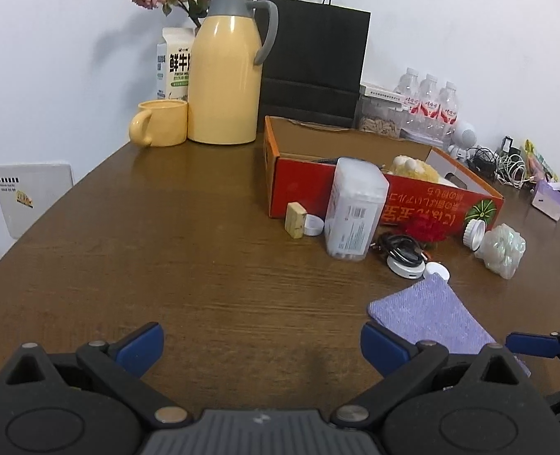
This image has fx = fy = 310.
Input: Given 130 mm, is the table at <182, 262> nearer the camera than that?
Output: No
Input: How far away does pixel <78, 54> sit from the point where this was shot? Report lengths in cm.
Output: 64.8 cm
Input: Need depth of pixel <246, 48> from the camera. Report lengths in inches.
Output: 19.0 in
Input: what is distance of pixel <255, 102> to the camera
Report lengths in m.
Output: 0.562 m
